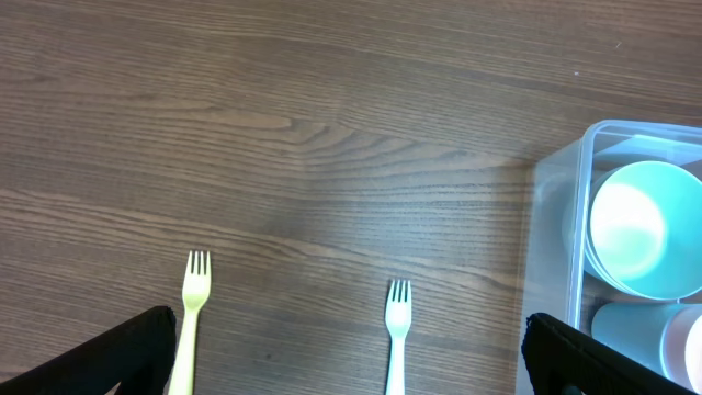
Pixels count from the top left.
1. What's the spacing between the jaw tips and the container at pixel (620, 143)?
32.5 centimetres in a straight line.
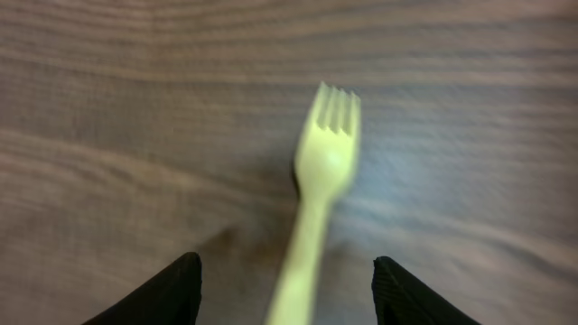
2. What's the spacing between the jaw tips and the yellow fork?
6.2 centimetres in a straight line.
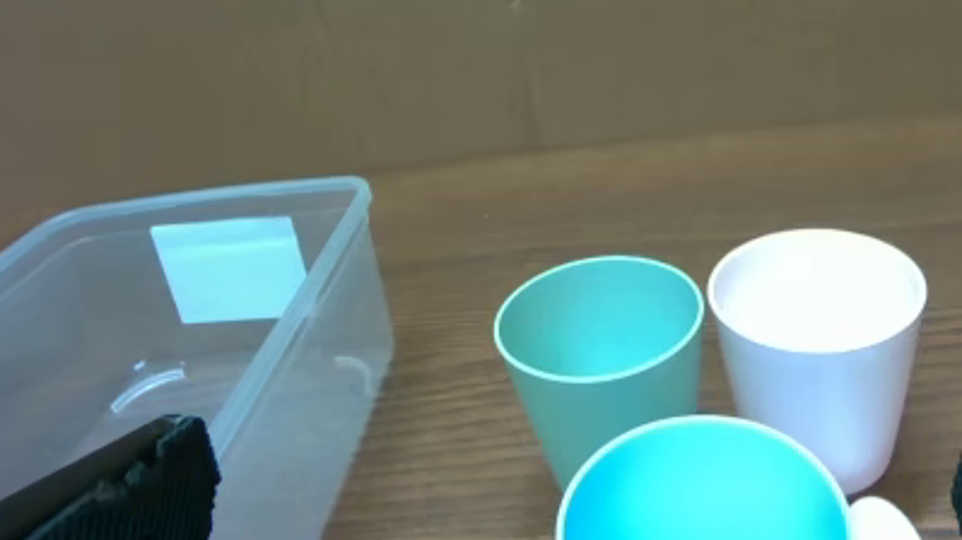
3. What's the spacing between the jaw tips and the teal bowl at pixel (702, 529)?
17.1 centimetres in a straight line.
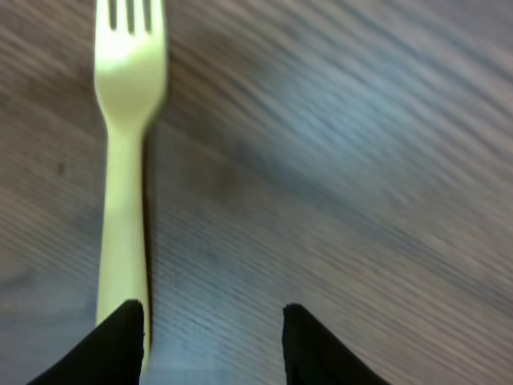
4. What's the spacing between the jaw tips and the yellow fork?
8.9 centimetres in a straight line.
